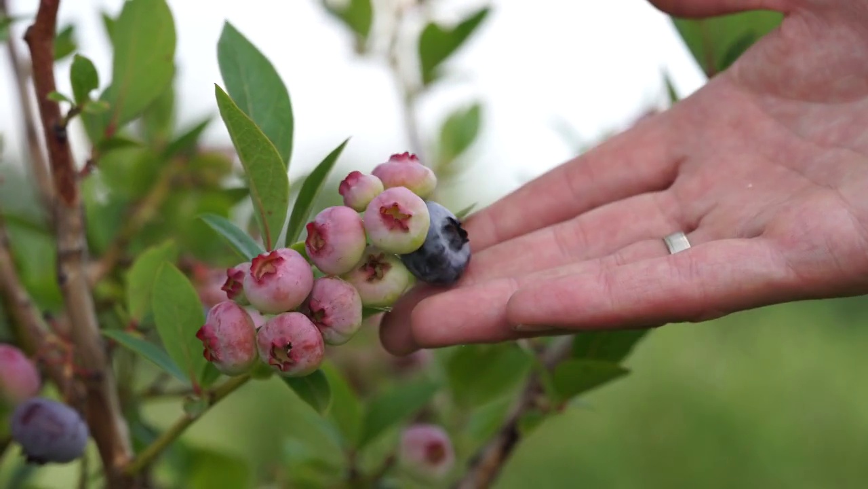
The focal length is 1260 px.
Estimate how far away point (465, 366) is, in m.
0.337
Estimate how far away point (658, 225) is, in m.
0.309
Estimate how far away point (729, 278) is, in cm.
26.0
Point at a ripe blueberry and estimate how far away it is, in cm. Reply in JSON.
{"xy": [440, 250], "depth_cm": 25.7}
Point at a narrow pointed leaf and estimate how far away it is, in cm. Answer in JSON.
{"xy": [258, 168], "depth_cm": 24.0}
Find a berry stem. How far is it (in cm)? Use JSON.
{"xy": [182, 426], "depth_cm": 25.2}
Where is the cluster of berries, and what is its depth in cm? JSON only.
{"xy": [337, 272], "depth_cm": 23.8}
